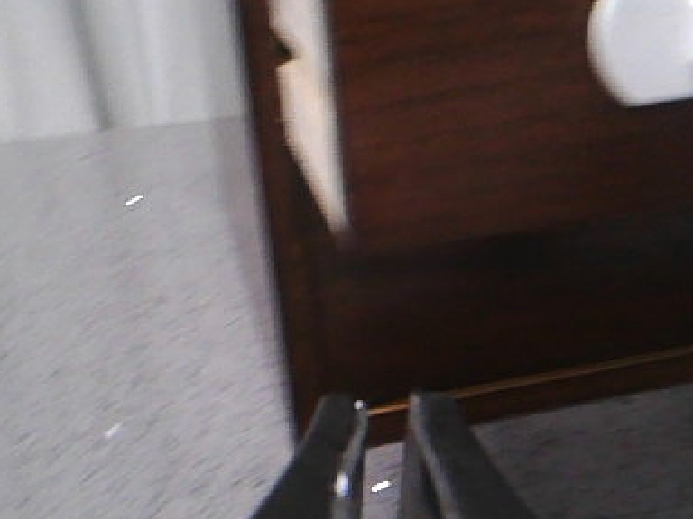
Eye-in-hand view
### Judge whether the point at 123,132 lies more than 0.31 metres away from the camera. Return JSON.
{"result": true}

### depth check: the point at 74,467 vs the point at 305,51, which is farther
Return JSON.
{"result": "point at 74,467"}

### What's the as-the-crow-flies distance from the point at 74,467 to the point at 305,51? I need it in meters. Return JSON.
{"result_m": 0.178}

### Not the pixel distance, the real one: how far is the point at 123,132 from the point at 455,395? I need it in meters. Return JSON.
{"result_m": 0.519}

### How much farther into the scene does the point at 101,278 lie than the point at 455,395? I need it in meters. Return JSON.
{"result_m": 0.164}

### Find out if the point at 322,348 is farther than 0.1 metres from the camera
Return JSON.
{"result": true}

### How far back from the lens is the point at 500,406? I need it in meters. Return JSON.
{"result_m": 0.320}

